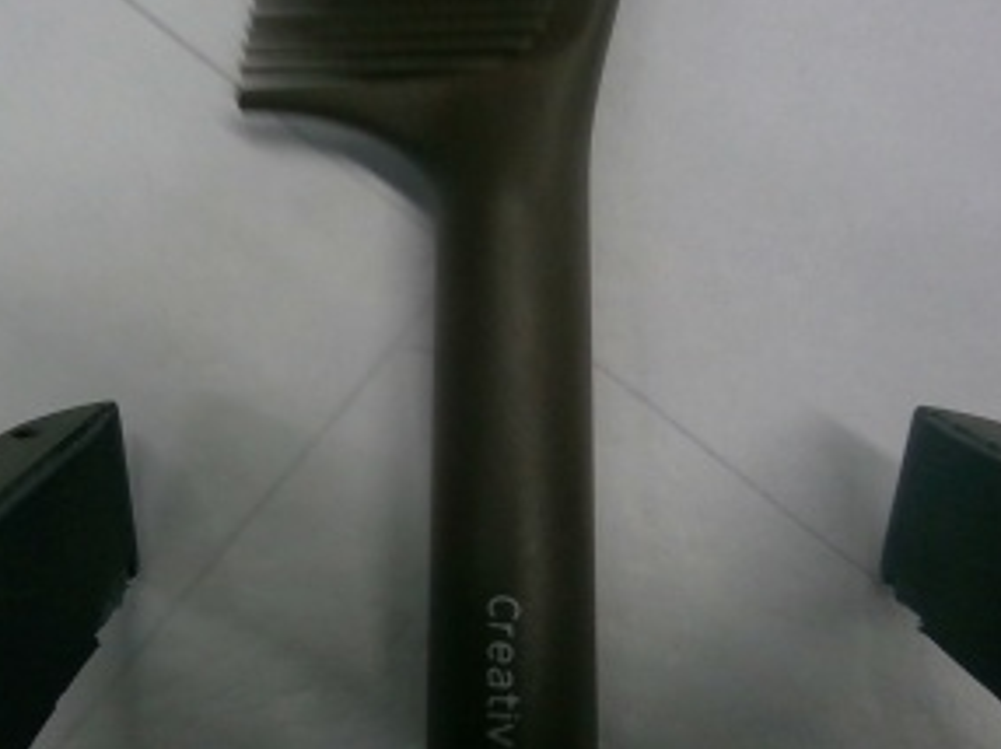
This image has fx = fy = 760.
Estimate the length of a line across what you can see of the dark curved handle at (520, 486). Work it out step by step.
Real size ≈ 1.7 cm
Endpoints: (435, 486), (589, 486)
Apparent size = 589 - 435 = 154 px
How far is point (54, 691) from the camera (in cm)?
7.0
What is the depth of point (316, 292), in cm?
10.3
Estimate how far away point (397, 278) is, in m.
0.10
